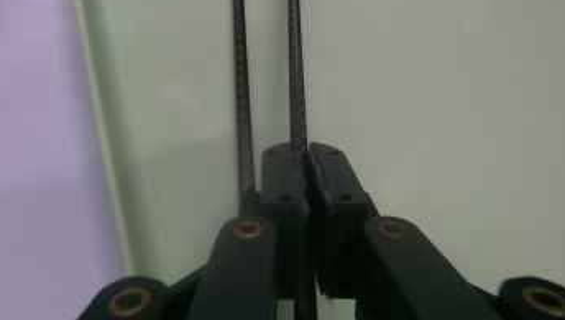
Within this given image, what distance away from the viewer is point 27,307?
94 mm

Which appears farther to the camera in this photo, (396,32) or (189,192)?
(396,32)

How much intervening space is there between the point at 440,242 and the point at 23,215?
0.142 meters

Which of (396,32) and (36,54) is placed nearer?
(36,54)

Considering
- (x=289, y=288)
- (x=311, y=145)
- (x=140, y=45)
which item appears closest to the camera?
(x=289, y=288)

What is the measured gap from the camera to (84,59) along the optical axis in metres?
0.123

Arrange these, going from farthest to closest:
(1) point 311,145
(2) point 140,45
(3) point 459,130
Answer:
(3) point 459,130 > (2) point 140,45 > (1) point 311,145

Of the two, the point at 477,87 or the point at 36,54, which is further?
the point at 477,87

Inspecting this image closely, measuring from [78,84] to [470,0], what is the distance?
0.202 meters

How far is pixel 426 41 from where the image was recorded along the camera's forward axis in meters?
0.176

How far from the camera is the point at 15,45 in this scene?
0.384ft

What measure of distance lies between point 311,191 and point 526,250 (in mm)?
113

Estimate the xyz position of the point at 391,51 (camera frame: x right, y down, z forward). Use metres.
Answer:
(0.050, -0.050, 0.167)

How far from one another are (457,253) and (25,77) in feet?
0.549

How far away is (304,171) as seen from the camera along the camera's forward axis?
96 mm

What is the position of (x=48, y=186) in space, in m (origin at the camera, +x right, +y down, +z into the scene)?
(-0.072, 0.008, 0.106)

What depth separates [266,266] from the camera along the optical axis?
0.060 m

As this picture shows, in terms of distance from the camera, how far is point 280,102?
138 mm

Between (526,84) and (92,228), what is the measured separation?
0.687 feet

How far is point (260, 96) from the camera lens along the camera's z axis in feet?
0.449

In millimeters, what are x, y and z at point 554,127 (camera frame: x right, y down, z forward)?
(135, -16, 182)

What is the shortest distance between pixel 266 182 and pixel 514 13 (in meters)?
0.205

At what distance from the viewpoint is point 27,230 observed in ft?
0.328
